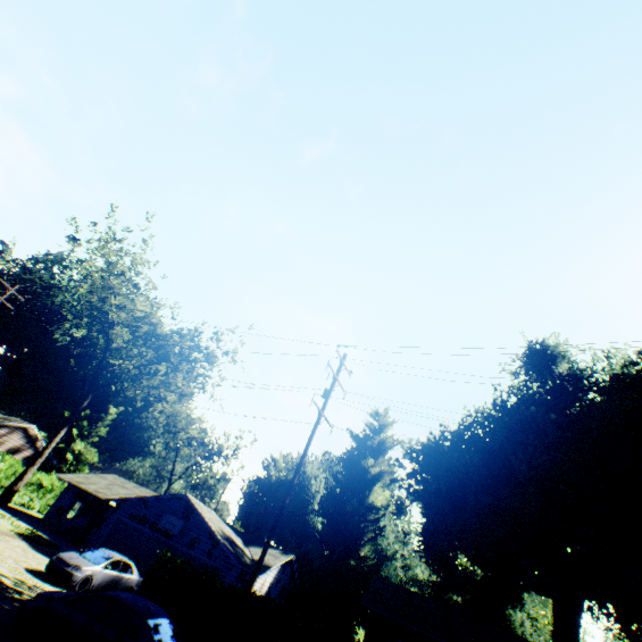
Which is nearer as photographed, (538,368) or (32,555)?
(32,555)

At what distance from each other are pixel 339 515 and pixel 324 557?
4839 mm

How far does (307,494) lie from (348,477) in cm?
1746

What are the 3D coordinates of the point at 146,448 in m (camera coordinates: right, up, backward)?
(-34.09, -24.81, -72.60)

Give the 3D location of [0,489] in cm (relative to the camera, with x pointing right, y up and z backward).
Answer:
(-2986, -1566, -3508)

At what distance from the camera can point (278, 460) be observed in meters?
71.0

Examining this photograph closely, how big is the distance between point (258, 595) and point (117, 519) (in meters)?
17.8

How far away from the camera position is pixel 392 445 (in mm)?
44941

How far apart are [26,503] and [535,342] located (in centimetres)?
5255

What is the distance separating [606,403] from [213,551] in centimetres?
3320

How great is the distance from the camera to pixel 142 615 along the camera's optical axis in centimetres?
978

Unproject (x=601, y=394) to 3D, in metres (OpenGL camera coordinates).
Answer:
(24.97, -6.53, -31.93)

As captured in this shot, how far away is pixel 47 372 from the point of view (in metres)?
58.0

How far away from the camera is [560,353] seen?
113 ft

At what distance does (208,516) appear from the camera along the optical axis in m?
25.9

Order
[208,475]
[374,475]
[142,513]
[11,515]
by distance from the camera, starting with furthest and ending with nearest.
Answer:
[208,475] > [374,475] > [11,515] > [142,513]

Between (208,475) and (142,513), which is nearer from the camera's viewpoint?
(142,513)

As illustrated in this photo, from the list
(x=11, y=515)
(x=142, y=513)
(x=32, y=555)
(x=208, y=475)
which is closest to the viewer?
(x=32, y=555)

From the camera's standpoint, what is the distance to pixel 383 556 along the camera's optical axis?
66771 millimetres

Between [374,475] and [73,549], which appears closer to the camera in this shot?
[73,549]

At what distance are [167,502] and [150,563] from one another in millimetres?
3519

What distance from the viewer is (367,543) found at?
1510 inches

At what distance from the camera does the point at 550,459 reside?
22.5m
